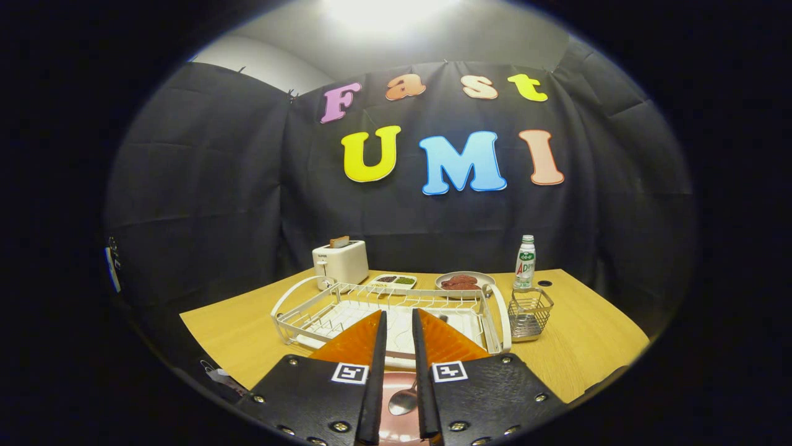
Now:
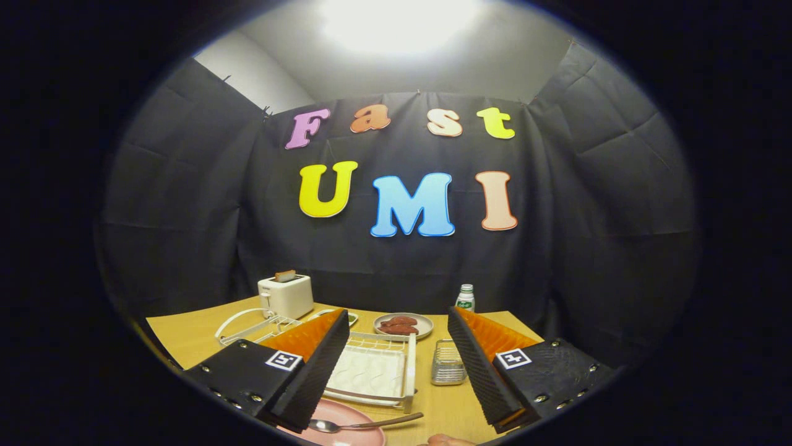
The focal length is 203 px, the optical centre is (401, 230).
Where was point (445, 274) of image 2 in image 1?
[501, 229]
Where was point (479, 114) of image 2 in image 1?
[510, 79]
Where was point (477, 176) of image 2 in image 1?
[521, 134]
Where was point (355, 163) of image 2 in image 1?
[398, 127]
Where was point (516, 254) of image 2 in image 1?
[566, 208]
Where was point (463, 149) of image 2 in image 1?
[502, 110]
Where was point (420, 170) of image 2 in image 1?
[464, 129]
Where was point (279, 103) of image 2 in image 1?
[302, 85]
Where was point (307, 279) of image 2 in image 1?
[361, 243]
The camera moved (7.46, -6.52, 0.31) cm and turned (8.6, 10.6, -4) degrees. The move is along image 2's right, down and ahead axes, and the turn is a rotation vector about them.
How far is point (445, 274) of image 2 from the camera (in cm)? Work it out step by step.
Same point in image 1: (501, 229)
Lens distortion: too large to triangulate
Depth: about 79.6 cm
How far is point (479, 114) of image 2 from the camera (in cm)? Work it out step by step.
Same point in image 1: (510, 79)
Lens distortion: too large to triangulate
Depth: about 89.1 cm
